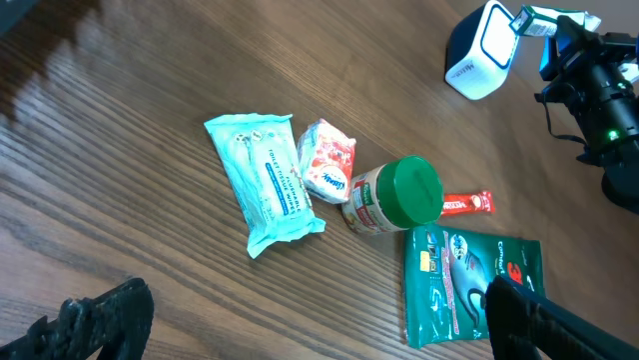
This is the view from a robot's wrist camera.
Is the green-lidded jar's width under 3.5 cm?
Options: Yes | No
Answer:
No
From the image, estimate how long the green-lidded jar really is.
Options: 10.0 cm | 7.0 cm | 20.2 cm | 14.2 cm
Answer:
10.0 cm
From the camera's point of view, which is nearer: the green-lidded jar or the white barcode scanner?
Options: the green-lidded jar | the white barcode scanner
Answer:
the green-lidded jar
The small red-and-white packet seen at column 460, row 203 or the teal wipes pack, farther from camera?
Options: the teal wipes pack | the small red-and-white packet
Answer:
the small red-and-white packet
